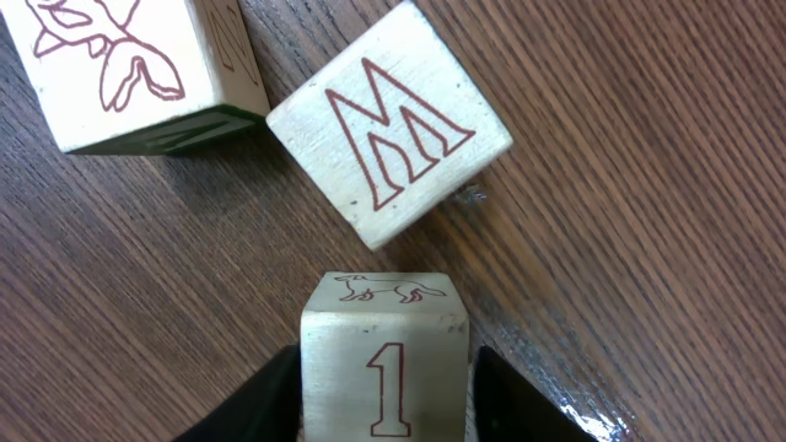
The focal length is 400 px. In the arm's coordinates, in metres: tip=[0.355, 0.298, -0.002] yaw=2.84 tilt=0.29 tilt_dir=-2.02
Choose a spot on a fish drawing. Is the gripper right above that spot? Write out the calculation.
Fish drawing: at (80, 22)
Where the gripper would land: (388, 365)
Offset right in the image ≈ -0.050 m
Offset up in the image ≈ 0.069 m
Image right, in the arm's axes = (cos(yaw), sin(yaw)) = (cos(2.84), sin(2.84)) = (-0.955, 0.297)
Image up, in the arm's axes = (-sin(yaw), cos(yaw)) = (-0.297, -0.955)
Move = offset right · image right + offset up · image up = -0.050 · (-0.955, 0.297) + 0.069 · (-0.297, -0.955) = (0.027, -0.081) m
Target = tip + move = (0.355, 0.298) + (0.027, -0.081) = (0.382, 0.217) m
Length of the move = √(0.027² + (-0.081)²) = 0.085 m
Lined up (within 0.02 m)? 0.085 ≥ 0.02, so no
